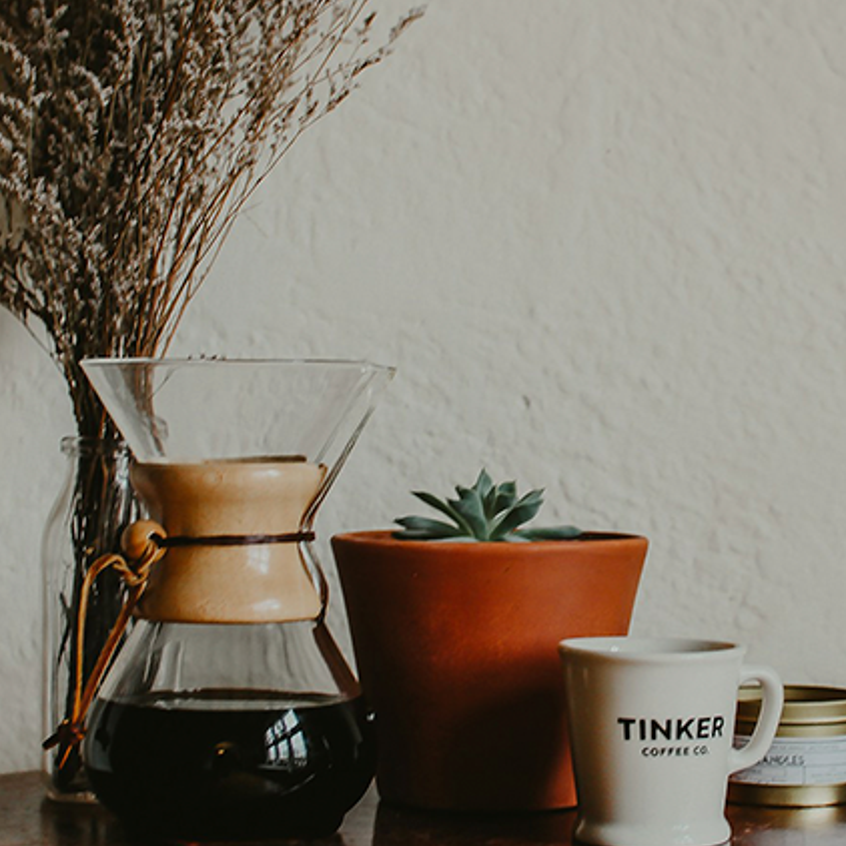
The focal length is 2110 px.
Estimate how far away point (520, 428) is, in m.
1.150
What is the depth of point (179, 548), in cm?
93.5
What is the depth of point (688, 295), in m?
1.156
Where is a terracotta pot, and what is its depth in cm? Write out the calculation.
Location: (476, 660)
Endpoints: (415, 804), (528, 544)
Apparent span = sqrt((528 - 415)^2 + (804 - 544)^2) = 283 px
Actual span ≈ 13.3 cm
Distance from the camera = focal length * actual span / apparent span = 2110 * 13.3 / 283 = 99.2 cm
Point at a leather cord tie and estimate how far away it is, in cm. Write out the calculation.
Location: (135, 584)
Endpoints: (61, 762), (147, 520)
Apparent span = sqrt((147 - 61)^2 + (762 - 520)^2) = 257 px
Actual span ≈ 11.4 cm
Distance from the camera = focal length * actual span / apparent span = 2110 * 11.4 / 257 = 93.6 cm
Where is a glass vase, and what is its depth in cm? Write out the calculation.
Location: (63, 580)
Endpoints: (55, 796), (95, 436)
Apparent span = sqrt((95 - 55)^2 + (796 - 436)^2) = 362 px
Actual span ≈ 17.8 cm
Distance from the camera = focal length * actual span / apparent span = 2110 * 17.8 / 362 = 103.8 cm
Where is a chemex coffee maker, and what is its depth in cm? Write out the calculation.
Location: (227, 604)
Endpoints: (219, 836), (235, 363)
Apparent span = sqrt((235 - 219)^2 + (836 - 363)^2) = 473 px
Actual span ≈ 21.1 cm
Distance from the camera = focal length * actual span / apparent span = 2110 * 21.1 / 473 = 94.1 cm
